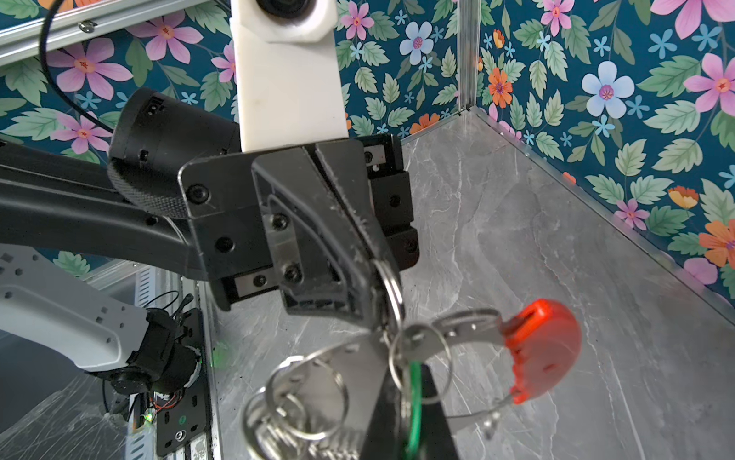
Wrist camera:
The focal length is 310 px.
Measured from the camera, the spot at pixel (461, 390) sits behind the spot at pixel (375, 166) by 26.9 cm.
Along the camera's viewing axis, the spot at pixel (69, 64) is 50.7 cm out.
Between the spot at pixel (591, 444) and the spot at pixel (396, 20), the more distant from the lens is the spot at pixel (396, 20).
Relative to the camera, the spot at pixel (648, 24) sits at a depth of 35.7 cm.
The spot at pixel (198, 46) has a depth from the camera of 54.4 cm.
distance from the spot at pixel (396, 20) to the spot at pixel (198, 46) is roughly 37.9 cm
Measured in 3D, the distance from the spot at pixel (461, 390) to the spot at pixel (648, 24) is 54.0 cm.
